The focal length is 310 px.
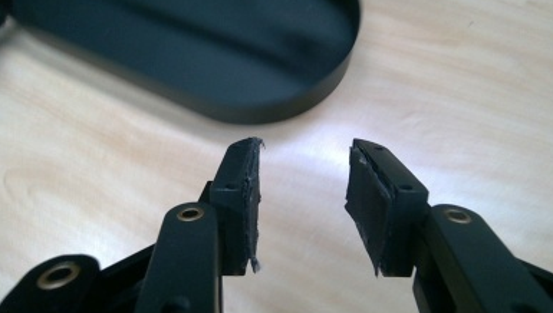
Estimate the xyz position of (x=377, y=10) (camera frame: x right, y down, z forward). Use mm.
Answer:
(79, -115, 243)

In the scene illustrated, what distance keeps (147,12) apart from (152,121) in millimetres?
97

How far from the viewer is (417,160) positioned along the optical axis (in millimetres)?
198

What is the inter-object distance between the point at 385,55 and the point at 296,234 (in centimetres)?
14.5

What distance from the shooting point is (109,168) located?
0.669 ft

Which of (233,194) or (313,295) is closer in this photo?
(233,194)

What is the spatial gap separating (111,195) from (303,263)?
0.415 ft

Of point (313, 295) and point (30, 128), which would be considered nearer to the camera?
point (313, 295)

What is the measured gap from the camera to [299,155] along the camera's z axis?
202 mm

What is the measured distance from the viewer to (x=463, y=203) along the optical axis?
18.7cm

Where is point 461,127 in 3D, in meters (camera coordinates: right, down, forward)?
(0.123, -0.020, 0.205)

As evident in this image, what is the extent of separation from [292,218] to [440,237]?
12.8 centimetres

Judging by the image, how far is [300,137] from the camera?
206 mm

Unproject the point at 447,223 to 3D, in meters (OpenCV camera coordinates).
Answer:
(0.037, 0.014, 0.067)

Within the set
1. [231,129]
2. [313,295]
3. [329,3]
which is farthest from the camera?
[329,3]

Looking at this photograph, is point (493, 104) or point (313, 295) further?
point (493, 104)

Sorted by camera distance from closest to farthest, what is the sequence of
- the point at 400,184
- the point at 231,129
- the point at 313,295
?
the point at 400,184 < the point at 313,295 < the point at 231,129

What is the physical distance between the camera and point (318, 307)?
0.170 m

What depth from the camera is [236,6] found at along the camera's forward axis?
24.6 cm

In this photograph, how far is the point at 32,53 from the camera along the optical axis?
0.790ft

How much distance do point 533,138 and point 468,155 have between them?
46 millimetres

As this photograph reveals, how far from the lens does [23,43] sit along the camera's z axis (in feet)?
0.804

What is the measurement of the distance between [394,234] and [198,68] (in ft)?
0.631
